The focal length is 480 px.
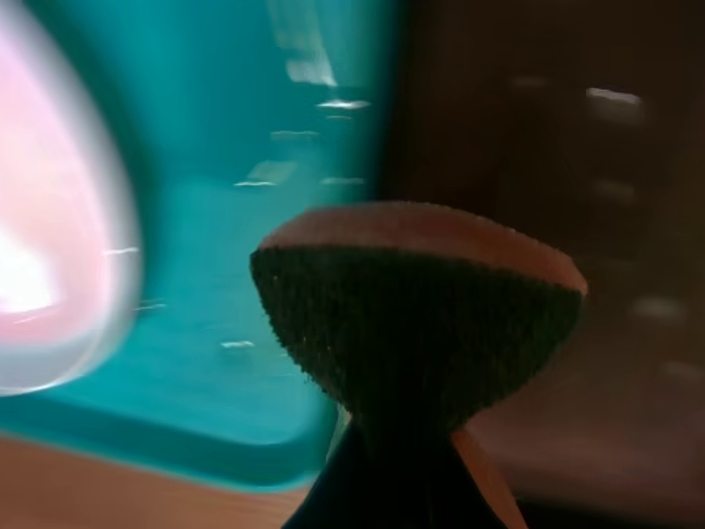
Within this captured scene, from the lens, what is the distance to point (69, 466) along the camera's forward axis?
276mm

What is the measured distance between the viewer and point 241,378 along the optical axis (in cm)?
21.4

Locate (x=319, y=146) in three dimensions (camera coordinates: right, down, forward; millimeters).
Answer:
(-10, -38, 155)

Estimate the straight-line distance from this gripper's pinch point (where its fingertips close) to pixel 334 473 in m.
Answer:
0.029

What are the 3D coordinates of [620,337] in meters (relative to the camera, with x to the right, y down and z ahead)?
(0.098, 0.027, 0.167)

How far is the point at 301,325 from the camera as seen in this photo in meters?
0.084

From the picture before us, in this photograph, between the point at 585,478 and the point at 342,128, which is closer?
the point at 342,128

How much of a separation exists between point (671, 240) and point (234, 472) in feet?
0.705

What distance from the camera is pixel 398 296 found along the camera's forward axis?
7.4 cm

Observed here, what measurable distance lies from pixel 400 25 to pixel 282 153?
0.178 ft

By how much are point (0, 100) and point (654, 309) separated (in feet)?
0.778

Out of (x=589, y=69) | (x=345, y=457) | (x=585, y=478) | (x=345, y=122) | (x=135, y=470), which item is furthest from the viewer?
(x=135, y=470)

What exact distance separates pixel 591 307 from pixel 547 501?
0.358ft

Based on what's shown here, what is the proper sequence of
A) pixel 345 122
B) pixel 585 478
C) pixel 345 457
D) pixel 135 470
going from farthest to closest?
pixel 135 470, pixel 585 478, pixel 345 122, pixel 345 457

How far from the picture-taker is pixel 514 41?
0.130m

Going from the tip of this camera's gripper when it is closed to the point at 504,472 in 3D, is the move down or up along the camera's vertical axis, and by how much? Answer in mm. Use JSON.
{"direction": "down", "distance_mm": 60}

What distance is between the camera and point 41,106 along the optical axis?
0.169 metres

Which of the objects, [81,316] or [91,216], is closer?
[91,216]

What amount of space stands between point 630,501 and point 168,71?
0.834 ft

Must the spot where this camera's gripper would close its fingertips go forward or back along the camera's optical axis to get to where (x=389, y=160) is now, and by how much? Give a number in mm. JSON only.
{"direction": "forward", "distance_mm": 59}

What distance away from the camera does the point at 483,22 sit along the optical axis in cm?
12.9

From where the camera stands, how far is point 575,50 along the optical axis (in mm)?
128

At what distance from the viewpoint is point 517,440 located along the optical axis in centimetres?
20.1

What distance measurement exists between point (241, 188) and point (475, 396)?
0.119 meters

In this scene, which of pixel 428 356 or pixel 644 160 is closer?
pixel 428 356

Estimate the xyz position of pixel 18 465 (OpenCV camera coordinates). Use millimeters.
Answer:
(-188, 113, 285)

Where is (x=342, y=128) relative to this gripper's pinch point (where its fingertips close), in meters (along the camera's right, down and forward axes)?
(-0.011, -0.077, 0.056)
